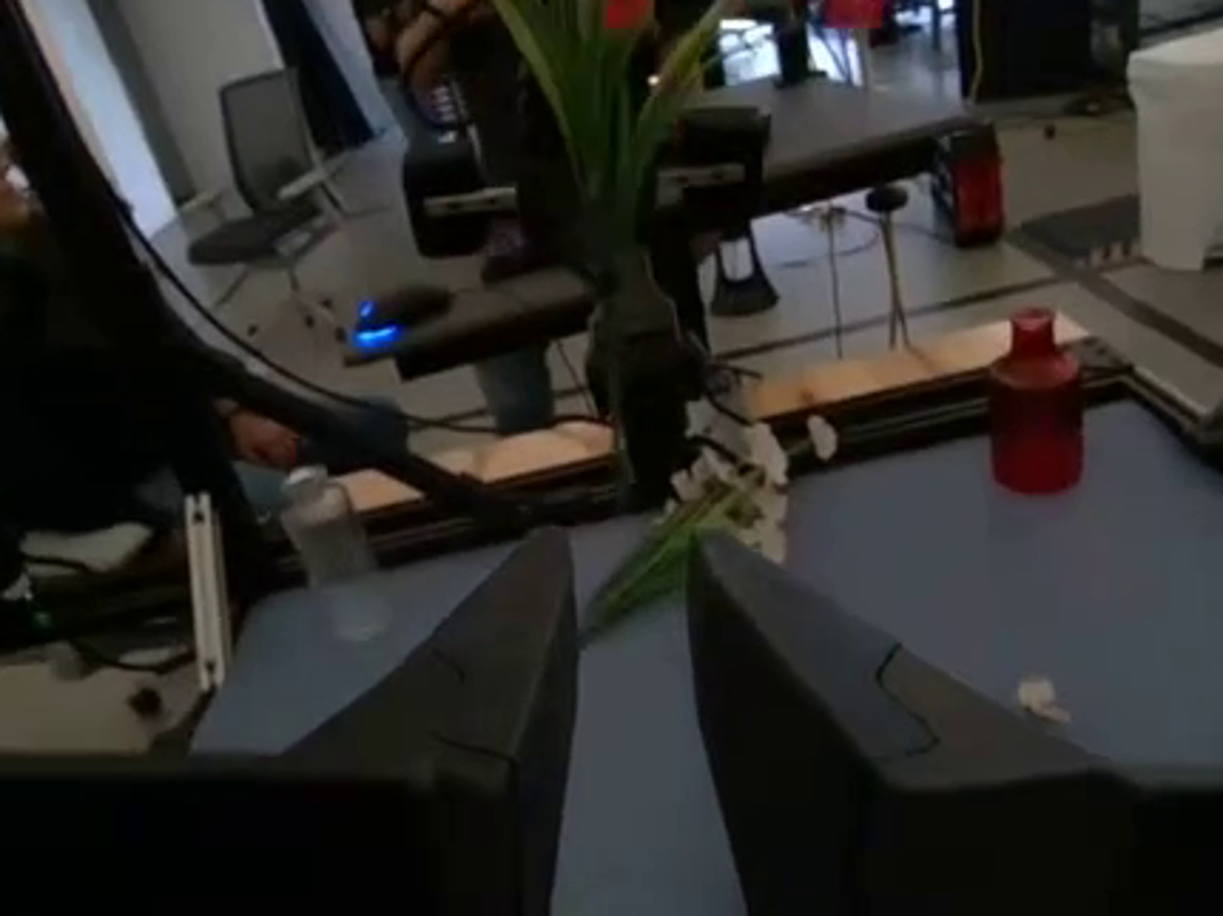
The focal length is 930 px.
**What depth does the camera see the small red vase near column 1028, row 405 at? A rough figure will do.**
0.63m

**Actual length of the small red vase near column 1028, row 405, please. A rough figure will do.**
0.13m

